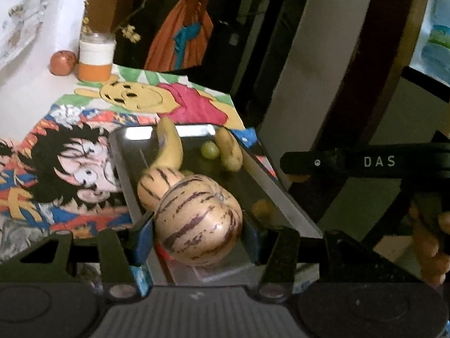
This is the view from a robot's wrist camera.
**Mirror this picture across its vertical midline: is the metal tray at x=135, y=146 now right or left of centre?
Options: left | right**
right

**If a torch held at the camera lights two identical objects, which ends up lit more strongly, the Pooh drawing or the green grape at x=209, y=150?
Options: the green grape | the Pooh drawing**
the green grape

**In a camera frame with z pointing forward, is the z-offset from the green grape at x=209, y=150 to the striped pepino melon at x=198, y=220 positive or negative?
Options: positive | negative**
negative

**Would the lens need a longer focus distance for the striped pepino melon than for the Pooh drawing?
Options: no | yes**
no

